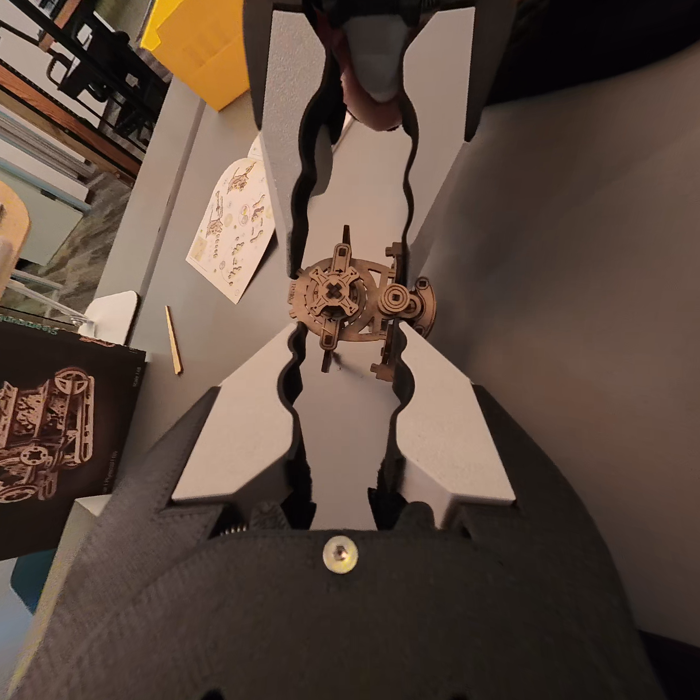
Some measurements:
How much distance separates the camera from the surface at column 54, row 173? Give it in millimetres. Format: JSON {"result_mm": 3043}
If I'm looking through this camera, how far away is the surface at column 624, row 389? Give it in millimetres. Format: JSON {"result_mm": 136}
Judge whether the surface at column 485, row 505 lies more than 40 mm away from the camera. Format: JSON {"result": true}
Depth order question: does the surface at column 363, row 184 come after the surface at column 695, row 183 going away from the camera? Format: JSON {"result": true}
between the surface at column 284, row 426 and the surface at column 335, row 514 which is further from camera
Format: JSON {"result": "surface at column 335, row 514"}
If you measured straight from the surface at column 485, row 505 to the surface at column 363, row 184 with a ruler, what would you get? Give it in millimetres. Format: JSON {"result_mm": 263}
